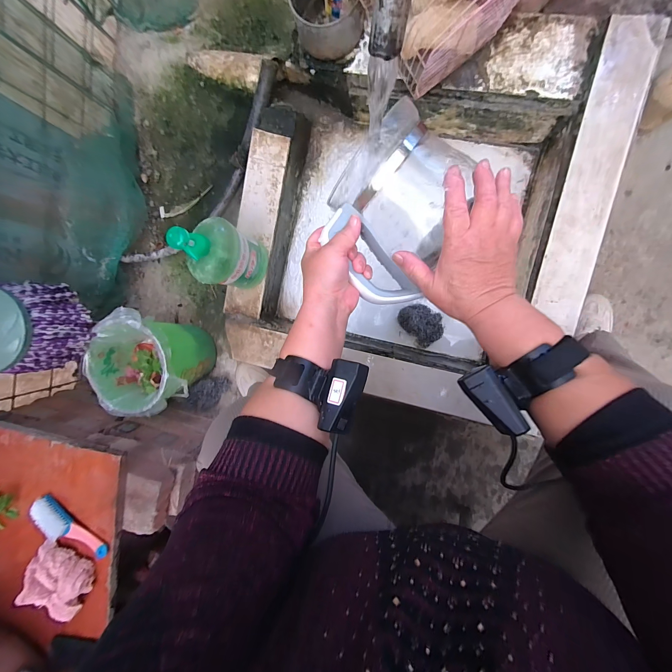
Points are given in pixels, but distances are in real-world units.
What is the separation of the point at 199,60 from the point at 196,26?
113mm

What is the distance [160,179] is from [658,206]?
48.34 inches

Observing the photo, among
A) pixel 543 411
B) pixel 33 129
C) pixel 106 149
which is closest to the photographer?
pixel 543 411

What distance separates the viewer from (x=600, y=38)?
53.3 cm

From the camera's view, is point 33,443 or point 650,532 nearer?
point 650,532

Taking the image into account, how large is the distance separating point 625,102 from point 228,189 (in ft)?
2.743

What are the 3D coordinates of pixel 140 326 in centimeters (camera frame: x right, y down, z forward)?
(-40.3, -2.0, 60.0)

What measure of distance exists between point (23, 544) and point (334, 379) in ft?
2.587

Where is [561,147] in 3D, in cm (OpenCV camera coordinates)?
(45.2, -37.8, 58.4)

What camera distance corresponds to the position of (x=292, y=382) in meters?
0.285

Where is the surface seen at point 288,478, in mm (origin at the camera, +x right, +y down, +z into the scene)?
(-43, 129, 262)

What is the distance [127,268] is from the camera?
790mm

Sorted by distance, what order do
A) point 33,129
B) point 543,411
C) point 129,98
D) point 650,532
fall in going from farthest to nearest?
point 129,98 → point 33,129 → point 543,411 → point 650,532

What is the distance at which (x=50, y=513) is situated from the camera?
1.675 feet

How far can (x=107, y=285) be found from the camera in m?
0.753

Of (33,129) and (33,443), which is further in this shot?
(33,129)

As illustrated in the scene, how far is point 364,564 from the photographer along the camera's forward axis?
21.4 centimetres

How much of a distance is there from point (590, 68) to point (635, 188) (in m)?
0.297

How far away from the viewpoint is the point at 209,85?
2.383 ft

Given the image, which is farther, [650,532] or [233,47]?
[233,47]

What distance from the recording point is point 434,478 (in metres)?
0.742

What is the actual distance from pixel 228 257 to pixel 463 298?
0.408 metres

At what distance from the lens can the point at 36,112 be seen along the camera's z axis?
0.611m
